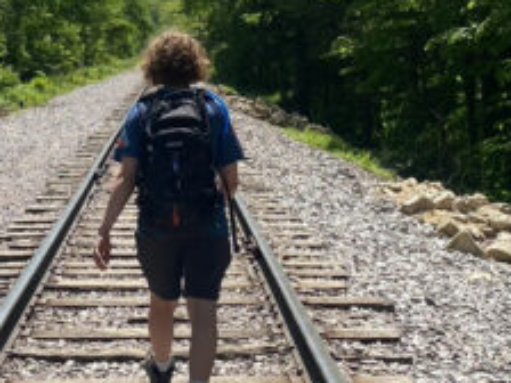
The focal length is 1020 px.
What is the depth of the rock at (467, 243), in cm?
981.2
